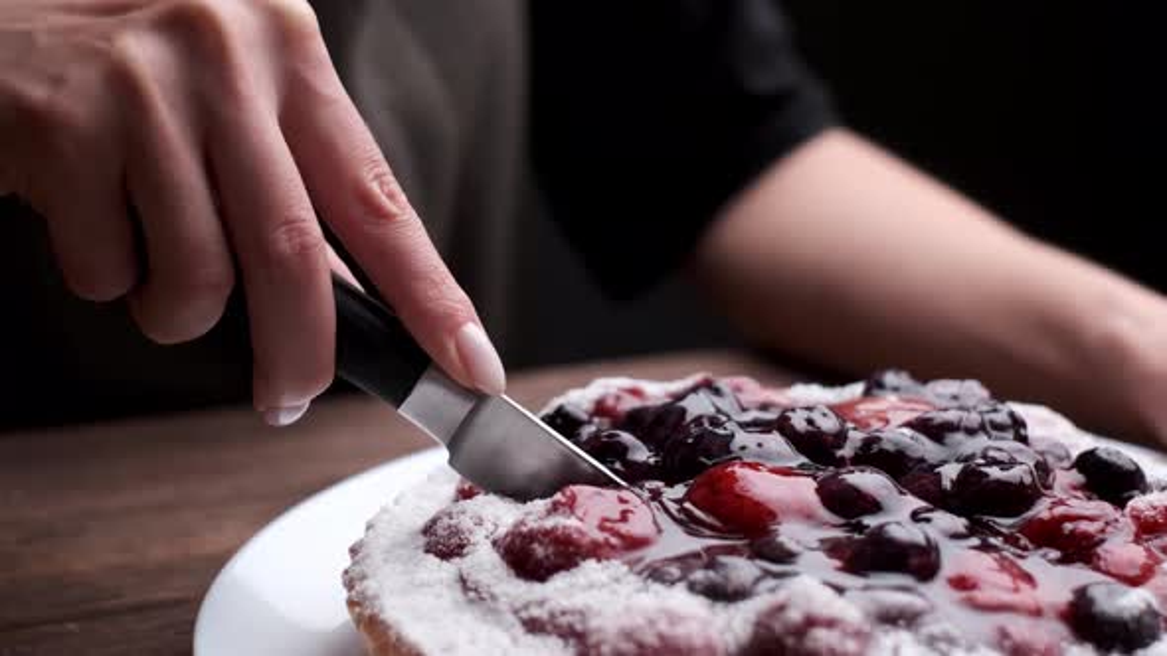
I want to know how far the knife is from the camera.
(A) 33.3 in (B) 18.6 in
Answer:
(B) 18.6 in
